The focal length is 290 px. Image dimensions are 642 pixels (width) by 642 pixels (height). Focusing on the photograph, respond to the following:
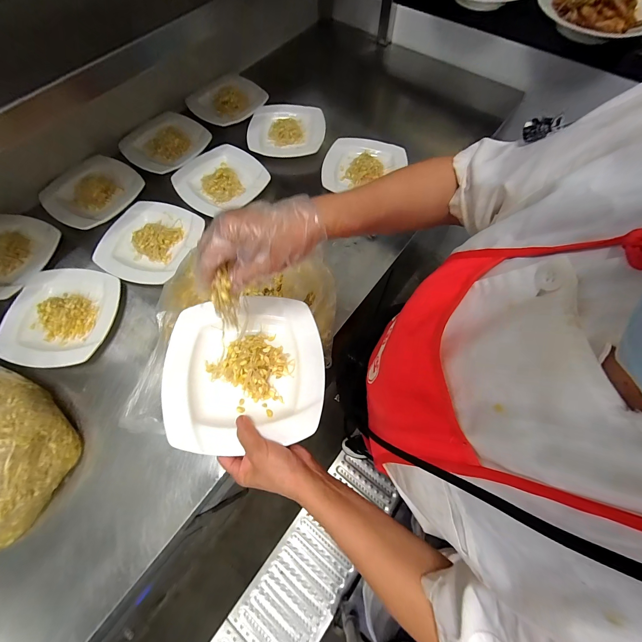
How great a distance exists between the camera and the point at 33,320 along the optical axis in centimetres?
54.4

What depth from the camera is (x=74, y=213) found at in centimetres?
63.7

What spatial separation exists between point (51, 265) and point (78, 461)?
0.41 meters

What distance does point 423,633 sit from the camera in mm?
274

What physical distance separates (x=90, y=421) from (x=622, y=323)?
2.218ft

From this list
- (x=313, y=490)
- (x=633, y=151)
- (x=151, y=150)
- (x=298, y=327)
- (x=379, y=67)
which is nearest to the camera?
(x=633, y=151)

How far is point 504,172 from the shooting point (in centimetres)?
27.2

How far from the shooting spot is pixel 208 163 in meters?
0.71

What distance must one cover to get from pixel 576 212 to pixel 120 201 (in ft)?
2.64

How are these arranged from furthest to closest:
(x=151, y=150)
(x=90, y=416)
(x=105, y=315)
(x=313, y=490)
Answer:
1. (x=151, y=150)
2. (x=105, y=315)
3. (x=90, y=416)
4. (x=313, y=490)

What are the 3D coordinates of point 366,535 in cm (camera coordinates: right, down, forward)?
(4.7, 22.6, 30.5)

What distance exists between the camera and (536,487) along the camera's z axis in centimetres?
17.0

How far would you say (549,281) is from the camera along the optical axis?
186 mm

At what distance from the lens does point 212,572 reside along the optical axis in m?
0.99

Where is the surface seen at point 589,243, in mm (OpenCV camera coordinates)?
(167, -49, 181)

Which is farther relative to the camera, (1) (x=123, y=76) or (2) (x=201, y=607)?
(2) (x=201, y=607)

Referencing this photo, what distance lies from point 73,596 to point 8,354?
40.1 centimetres

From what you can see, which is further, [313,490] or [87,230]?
[87,230]

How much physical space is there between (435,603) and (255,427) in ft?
0.79

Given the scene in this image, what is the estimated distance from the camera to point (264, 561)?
1.01m

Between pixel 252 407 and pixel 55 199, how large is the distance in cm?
67.8

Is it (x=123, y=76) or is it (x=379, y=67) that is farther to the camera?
(x=379, y=67)

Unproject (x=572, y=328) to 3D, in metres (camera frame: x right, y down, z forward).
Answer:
(0.149, 0.005, 0.171)
